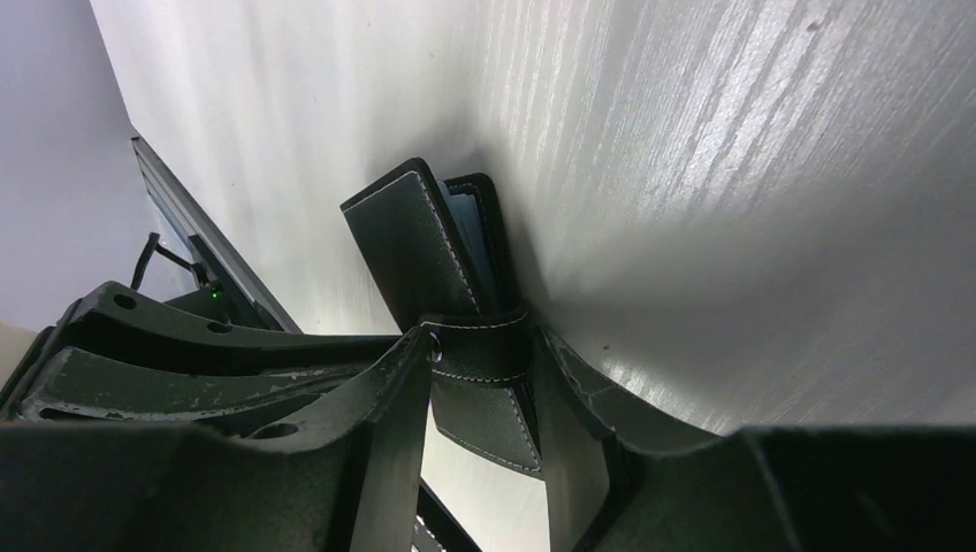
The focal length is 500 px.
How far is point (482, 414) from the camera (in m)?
0.167
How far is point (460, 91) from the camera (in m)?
0.145
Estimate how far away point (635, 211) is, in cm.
11.6
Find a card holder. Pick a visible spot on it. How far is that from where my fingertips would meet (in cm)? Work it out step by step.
Where the fingertips would meet: at (480, 334), depth: about 15.0 cm
Card holder: at (425, 223), depth: about 15.0 cm
Ahead = object depth - fingertip depth = 15.0 - 15.0 = 0.0 cm
Right of the fingertips: about -1.7 cm
Down from the fingertips: about -3.3 cm
Distance = sqrt(ahead^2 + right^2 + down^2) = sqrt(0.0^2 + (-1.7)^2 + (-3.3)^2) = 3.7 cm
